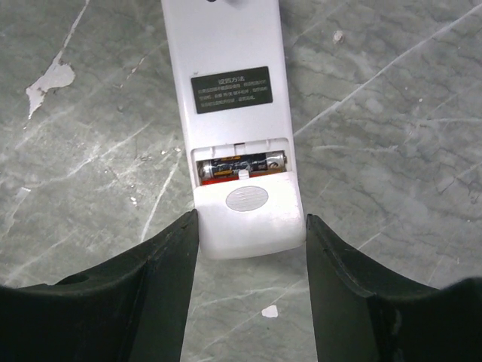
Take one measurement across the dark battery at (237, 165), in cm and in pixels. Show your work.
True span ≈ 4.3 cm
Opposite edges: (198, 171), (285, 159)
Apparent span = √((285 − 198)² + (171 − 159)²) = 88 px
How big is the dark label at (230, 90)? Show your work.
True span ≈ 3.6 cm
Opposite edges: (194, 96), (269, 84)
Apparent span = √((269 − 194)² + (96 − 84)²) = 76 px
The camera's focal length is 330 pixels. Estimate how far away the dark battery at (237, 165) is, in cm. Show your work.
Distance from the camera = focal length × true span / apparent span = 330 × 4.3 / 88 = 16.1 cm
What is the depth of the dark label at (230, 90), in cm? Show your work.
Distance from the camera = focal length × true span / apparent span = 330 × 3.6 / 76 = 15.6 cm
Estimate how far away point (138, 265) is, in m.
0.09
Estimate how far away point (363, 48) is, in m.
0.17
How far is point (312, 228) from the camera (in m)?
0.13
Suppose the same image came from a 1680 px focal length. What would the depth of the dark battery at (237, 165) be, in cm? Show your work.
Distance from the camera = focal length × true span / apparent span = 1680 × 4.3 / 88 = 82.1 cm
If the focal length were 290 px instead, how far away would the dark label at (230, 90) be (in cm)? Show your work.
Distance from the camera = focal length × true span / apparent span = 290 × 3.6 / 76 = 13.7 cm
